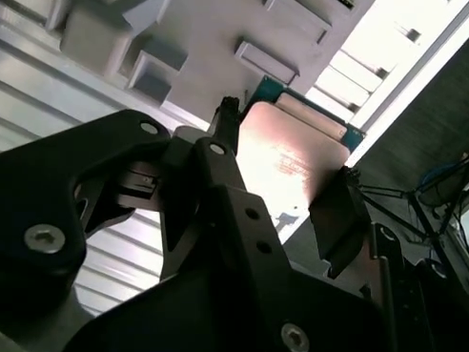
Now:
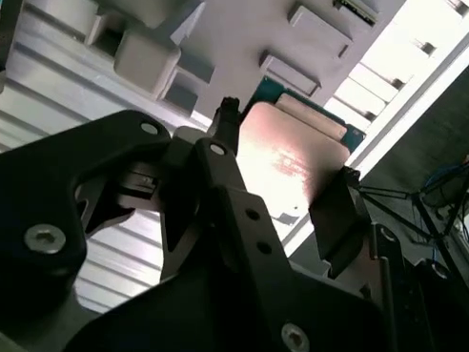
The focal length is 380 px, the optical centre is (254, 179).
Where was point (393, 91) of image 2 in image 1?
[377, 80]
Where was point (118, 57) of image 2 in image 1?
[65, 36]
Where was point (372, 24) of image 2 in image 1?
[351, 7]
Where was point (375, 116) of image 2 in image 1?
[358, 108]
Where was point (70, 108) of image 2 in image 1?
[40, 99]
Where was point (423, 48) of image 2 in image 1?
[408, 35]
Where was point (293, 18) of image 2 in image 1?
[267, 2]
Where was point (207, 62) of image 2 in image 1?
[178, 49]
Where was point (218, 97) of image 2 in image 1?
[193, 87]
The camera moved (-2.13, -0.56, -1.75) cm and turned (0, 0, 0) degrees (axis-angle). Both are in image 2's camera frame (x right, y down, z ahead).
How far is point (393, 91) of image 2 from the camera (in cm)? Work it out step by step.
Match in image 1: (377, 80)
Lens distortion: small
With the camera's turn undone = (377, 80) rotated by (0, 0, 0) degrees = (377, 80)
Disparity in x = 377 - 393 = -16 px
Pixels from centre = 377 - 254 = 123 px
Depth = (focal length × move right - pixels from centre × move ahead) / disparity = (380 × (-2.13) - 123 × (-1.75)) / (-16) = (-809.4 - (-215.25)) / (-16) = -594.15 / (-16) = 37.1 cm
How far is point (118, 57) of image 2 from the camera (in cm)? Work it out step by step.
Match in image 1: (65, 36)
Lens distortion: small
With the camera's turn undone = (65, 36) rotated by (0, 0, 0) degrees = (65, 36)
Disparity in x = 65 - 118 = -53 px
Pixels from centre = 65 - 254 = -189 px
Depth = (focal length × move right - pixels from centre × move ahead) / disparity = (380 × (-2.13) - (-189) × (-1.75)) / (-53) = (-809.4 - 330.75) / (-53) = -1140.15 / (-53) = 21.5 cm
